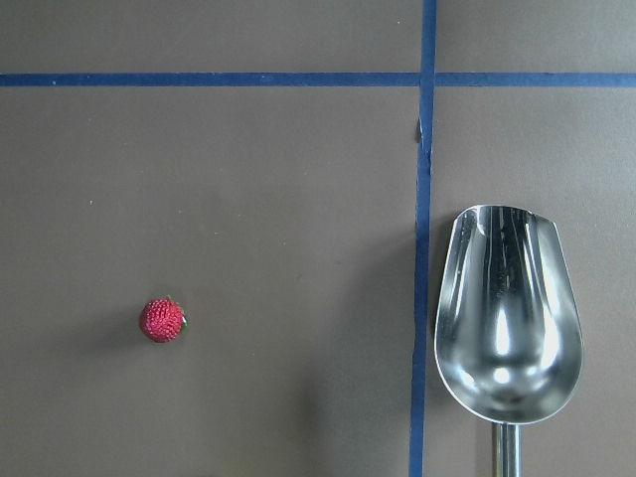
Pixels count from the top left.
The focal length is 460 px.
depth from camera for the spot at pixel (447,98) ~13 in.
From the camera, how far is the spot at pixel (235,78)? ~14 in.
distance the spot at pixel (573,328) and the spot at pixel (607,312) ~2 in.
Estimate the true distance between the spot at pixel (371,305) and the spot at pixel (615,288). ~7 in.
